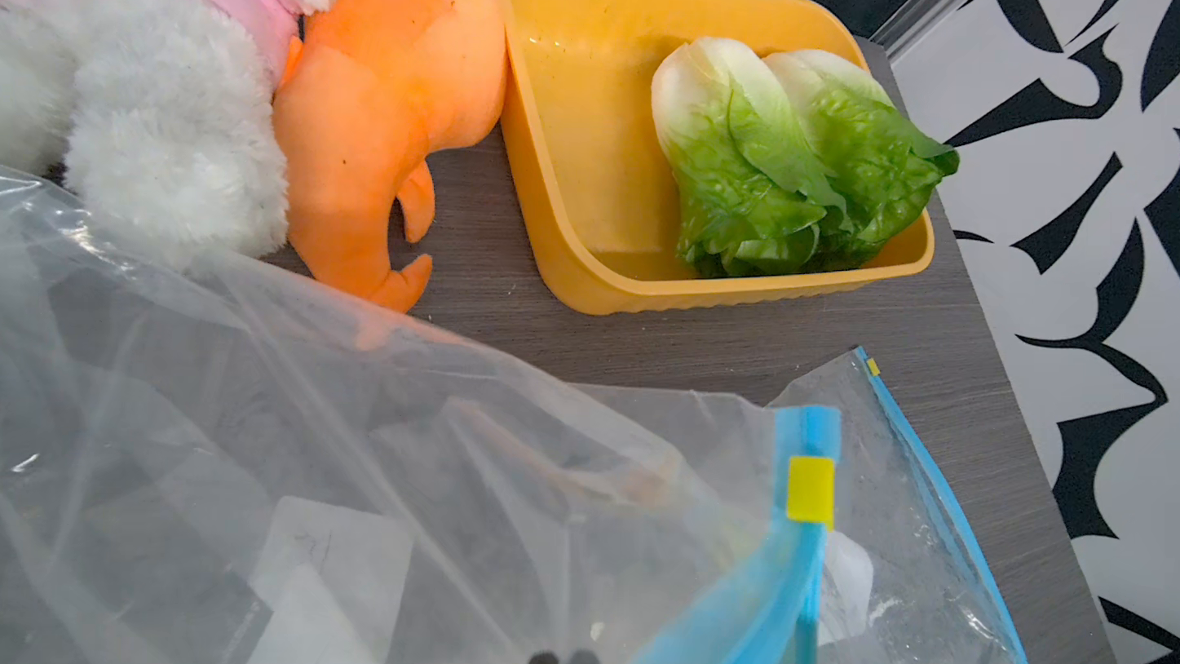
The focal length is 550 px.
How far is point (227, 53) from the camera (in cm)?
22.4
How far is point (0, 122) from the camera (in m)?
0.208
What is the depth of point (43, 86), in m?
0.219
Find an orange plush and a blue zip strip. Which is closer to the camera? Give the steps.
Orange plush: at (394, 87), depth ≈ 27.8 cm
Blue zip strip: at (877, 387), depth ≈ 47.3 cm
Depths: 27.8 < 47.3
Answer: orange plush
